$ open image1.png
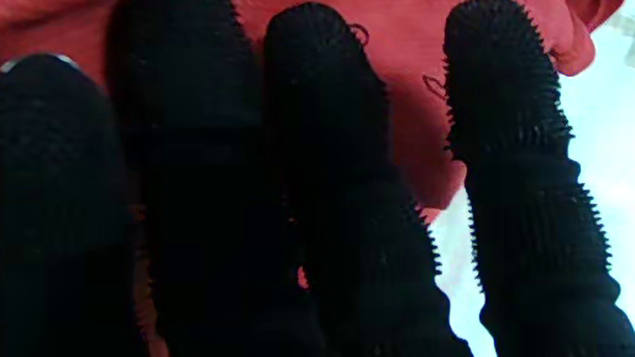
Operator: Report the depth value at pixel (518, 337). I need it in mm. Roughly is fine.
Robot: About 99 mm.
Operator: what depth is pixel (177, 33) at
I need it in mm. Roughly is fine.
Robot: About 97 mm.
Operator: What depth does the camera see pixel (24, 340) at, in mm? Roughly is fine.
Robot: About 86 mm.
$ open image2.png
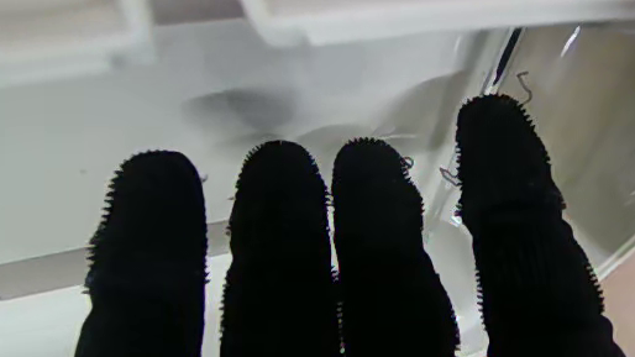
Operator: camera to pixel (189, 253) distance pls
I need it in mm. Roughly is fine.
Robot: About 102 mm.
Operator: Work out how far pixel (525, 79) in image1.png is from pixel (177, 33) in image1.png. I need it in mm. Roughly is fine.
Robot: About 55 mm.
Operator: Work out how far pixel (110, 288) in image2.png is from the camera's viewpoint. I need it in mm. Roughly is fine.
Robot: About 98 mm.
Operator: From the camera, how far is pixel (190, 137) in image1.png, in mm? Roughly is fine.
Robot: About 96 mm.
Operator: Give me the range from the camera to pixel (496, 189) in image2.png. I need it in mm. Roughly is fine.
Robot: About 105 mm.
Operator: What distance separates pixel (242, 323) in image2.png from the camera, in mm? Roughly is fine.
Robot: About 93 mm.
